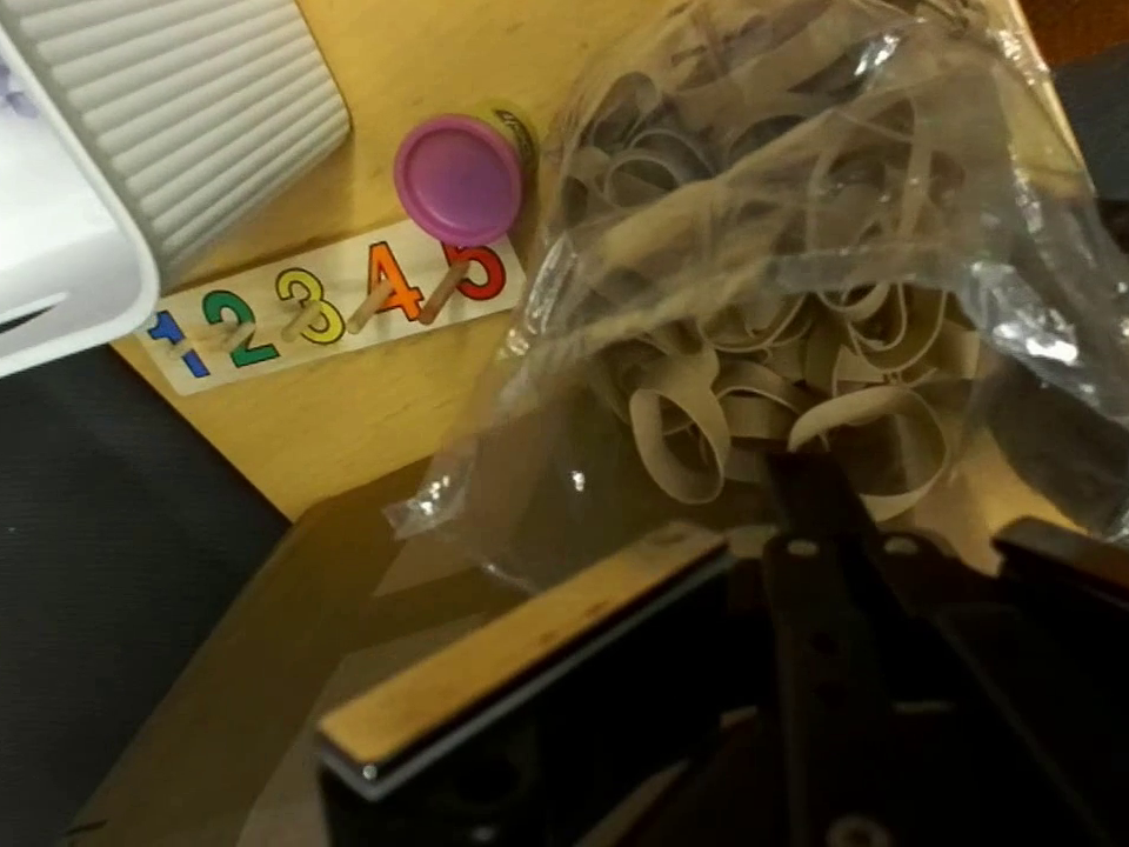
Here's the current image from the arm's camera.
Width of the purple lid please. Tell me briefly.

roughly 5.2 cm

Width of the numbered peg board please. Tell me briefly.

Approximately 5.4 cm.

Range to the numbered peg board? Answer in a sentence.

The depth is 41.6 cm.

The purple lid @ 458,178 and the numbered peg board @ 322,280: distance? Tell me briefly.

Looks like 12.1 cm.

